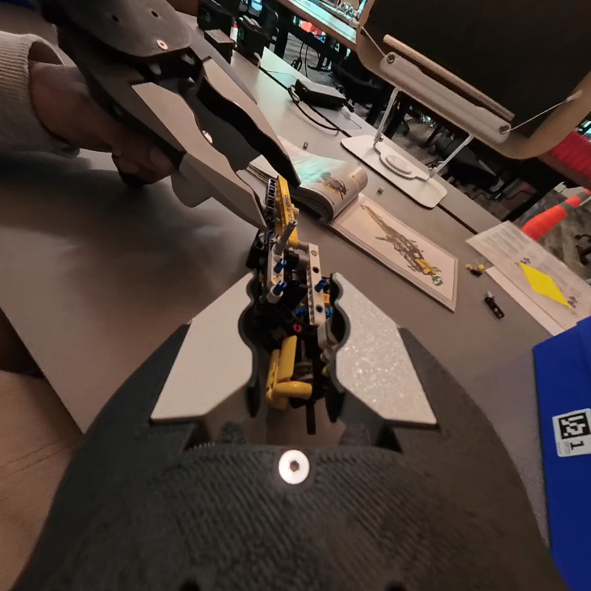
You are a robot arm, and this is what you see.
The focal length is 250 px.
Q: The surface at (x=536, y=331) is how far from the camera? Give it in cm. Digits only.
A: 33.7
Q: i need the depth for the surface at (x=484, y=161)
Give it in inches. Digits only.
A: 75.9
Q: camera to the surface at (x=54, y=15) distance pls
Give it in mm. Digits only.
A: 122
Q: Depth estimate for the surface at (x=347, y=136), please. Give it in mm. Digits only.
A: 537
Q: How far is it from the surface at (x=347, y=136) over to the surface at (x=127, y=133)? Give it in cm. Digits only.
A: 48.9
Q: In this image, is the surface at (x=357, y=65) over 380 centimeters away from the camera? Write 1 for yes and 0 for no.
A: 0
